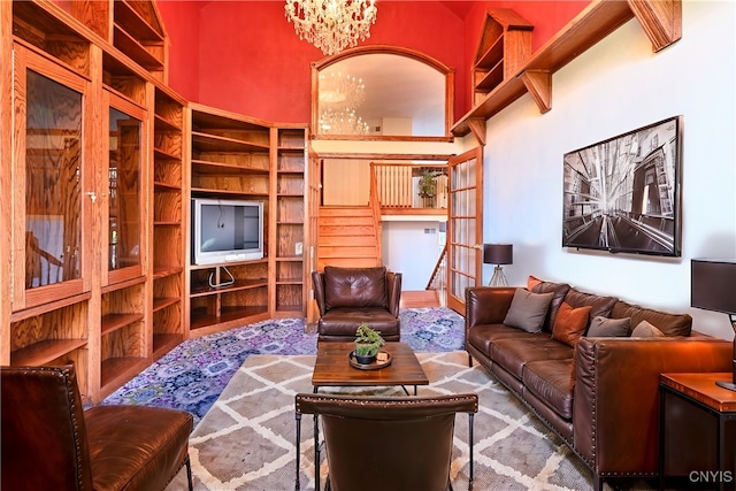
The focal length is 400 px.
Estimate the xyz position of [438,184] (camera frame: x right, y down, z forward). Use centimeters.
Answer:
(183, -158, 1029)

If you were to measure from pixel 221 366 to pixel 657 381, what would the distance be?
133 inches

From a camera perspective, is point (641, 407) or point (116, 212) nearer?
point (641, 407)

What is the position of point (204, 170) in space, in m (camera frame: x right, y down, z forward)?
(-2.24, -1.02, 5.44)

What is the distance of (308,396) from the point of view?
1.32m

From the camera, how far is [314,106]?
630 cm

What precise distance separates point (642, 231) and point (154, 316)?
479 cm

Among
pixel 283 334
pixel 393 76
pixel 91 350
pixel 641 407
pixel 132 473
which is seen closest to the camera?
pixel 132 473

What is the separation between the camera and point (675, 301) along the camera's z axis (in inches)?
100.0

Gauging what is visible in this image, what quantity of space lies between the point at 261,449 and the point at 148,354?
6.76 feet

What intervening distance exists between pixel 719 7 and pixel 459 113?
175 inches

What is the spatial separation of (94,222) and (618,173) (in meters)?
3.89

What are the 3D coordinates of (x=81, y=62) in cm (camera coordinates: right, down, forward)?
(-205, -131, 284)

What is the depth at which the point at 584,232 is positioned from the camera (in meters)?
3.38

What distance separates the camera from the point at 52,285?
8.16 ft

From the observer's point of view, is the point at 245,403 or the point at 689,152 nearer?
the point at 689,152

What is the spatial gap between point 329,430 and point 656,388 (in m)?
1.57

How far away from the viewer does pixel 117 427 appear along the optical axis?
5.70 ft

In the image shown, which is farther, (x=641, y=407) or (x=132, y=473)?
(x=641, y=407)

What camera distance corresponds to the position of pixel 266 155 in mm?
5785

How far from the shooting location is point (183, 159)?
458 centimetres

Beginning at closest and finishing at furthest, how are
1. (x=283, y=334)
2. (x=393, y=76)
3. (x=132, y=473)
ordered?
(x=132, y=473), (x=283, y=334), (x=393, y=76)

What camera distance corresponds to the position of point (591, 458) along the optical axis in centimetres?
192
